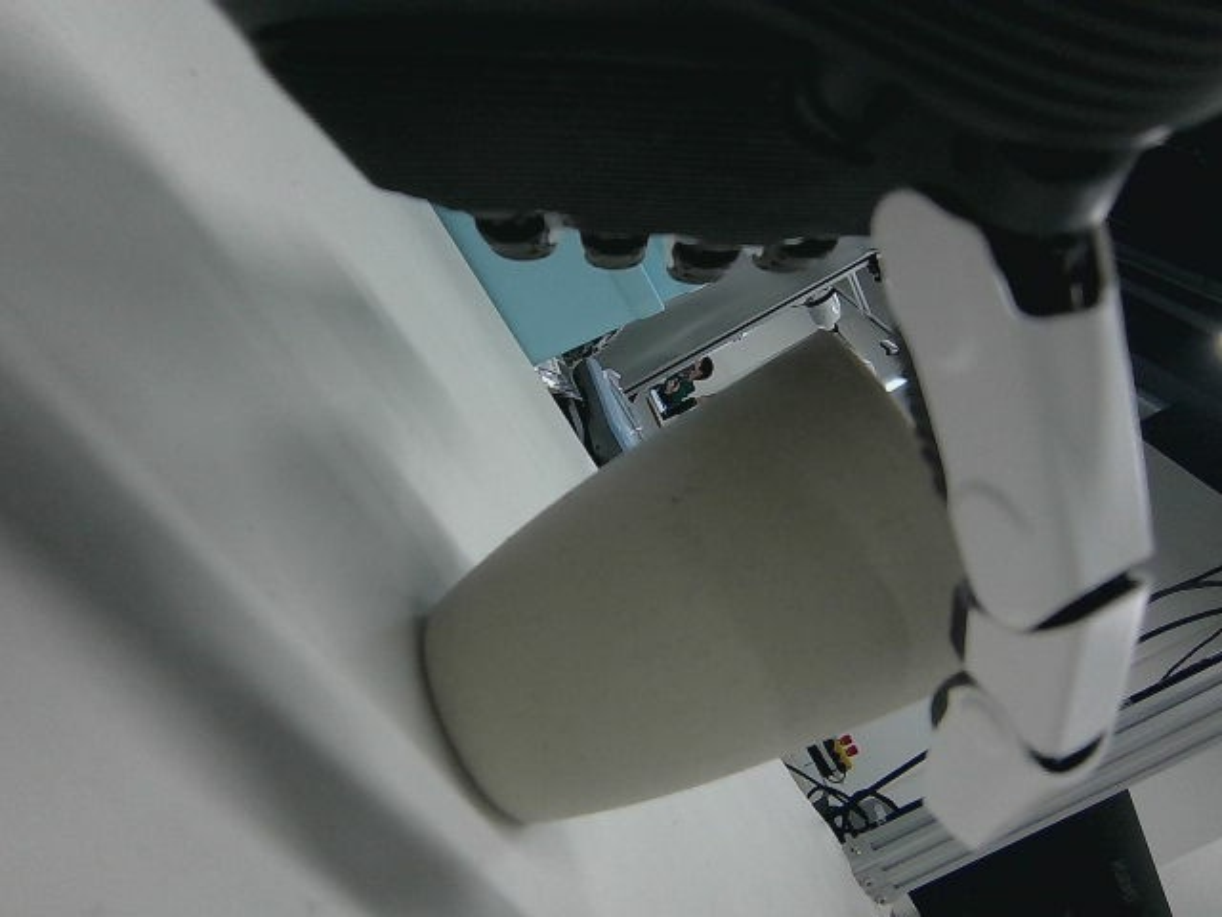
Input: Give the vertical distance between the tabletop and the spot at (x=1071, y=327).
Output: It's 10.6 centimeters up.
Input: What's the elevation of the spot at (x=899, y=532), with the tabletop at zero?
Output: It's 9.6 centimeters up.
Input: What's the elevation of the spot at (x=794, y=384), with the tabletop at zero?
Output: Its height is 9.4 centimeters.
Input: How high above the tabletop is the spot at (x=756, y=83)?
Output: Its height is 9.4 centimeters.
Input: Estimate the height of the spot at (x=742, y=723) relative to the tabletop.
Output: Its height is 5.6 centimeters.
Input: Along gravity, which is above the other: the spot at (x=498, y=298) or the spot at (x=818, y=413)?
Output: It's the spot at (x=818, y=413).
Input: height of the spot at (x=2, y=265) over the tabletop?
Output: Its height is 0.0 centimeters.
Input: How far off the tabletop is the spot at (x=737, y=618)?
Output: Its height is 6.5 centimeters.
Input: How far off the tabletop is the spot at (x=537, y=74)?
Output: It's 7.8 centimeters up.
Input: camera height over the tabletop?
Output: It's 7.7 centimeters up.
